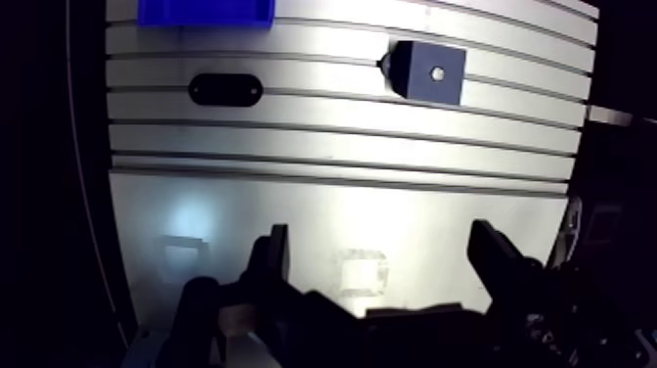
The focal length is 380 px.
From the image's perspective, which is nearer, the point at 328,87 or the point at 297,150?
the point at 328,87

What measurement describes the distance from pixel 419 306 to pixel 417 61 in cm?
43.8

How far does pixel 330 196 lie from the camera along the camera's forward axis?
0.558m

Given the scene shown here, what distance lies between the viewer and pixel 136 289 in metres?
0.609

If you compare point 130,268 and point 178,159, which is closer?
point 178,159

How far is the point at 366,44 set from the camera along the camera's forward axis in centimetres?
48.8

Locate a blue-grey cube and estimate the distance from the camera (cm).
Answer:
(431,71), 43.5 cm

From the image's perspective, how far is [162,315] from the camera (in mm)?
634

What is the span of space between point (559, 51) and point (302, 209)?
0.497m

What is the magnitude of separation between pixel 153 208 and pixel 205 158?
0.398ft

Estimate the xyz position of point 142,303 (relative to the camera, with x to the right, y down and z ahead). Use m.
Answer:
(-0.320, 0.216, 0.623)

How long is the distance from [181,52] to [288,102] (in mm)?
173

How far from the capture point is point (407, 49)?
43.9 centimetres

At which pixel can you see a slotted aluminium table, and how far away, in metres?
[332,186], 0.552 metres

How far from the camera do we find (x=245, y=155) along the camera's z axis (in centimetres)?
54.6

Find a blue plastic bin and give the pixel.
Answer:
(204, 12)

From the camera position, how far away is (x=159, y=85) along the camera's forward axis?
50.3 cm

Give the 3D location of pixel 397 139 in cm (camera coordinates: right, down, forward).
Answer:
(12.2, -7.1, 54.2)

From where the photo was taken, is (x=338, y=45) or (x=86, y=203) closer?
(x=338, y=45)

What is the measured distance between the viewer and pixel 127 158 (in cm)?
53.7
